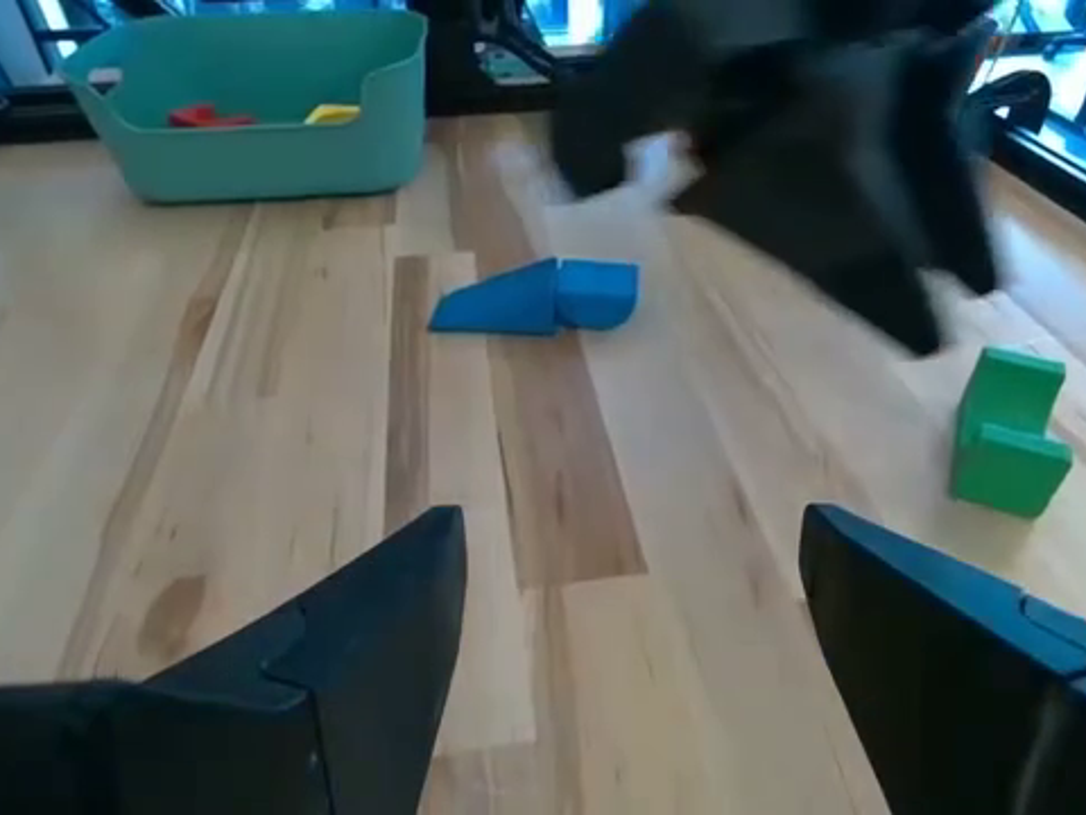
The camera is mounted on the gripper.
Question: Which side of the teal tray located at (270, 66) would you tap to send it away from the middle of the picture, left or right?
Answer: Right.

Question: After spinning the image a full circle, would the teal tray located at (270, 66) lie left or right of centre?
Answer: Left.

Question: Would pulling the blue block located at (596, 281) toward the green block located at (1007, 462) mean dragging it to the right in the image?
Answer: Yes.

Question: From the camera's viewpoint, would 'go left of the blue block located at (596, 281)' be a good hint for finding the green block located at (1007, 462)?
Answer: No.

